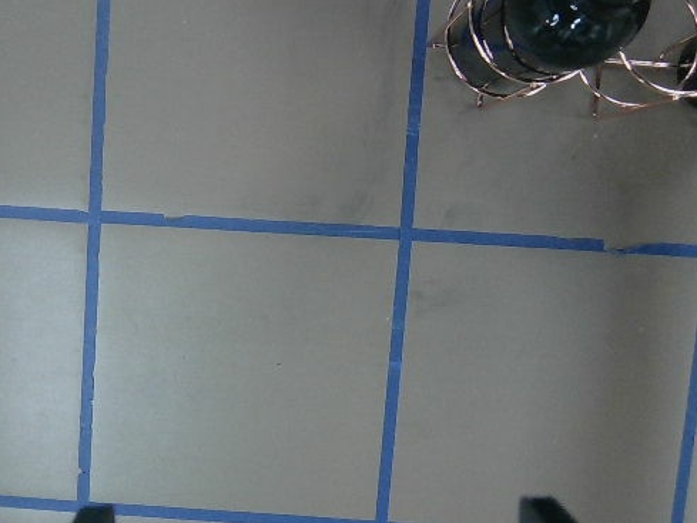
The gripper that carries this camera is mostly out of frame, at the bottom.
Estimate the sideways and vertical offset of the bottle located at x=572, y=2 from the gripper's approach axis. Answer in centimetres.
right: 13.9, then up: 17.6
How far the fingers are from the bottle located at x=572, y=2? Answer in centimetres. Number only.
28.7
